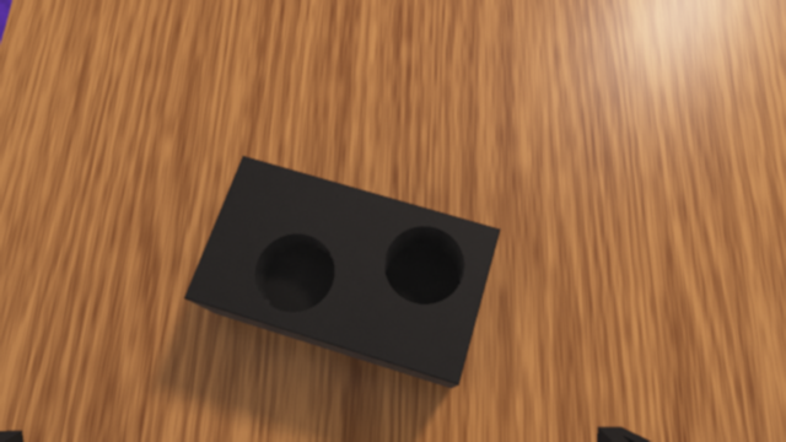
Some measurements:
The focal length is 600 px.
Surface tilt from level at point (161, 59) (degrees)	0
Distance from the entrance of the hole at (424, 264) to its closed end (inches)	0.8
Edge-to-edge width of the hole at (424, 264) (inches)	1.0
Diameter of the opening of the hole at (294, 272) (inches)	1.0
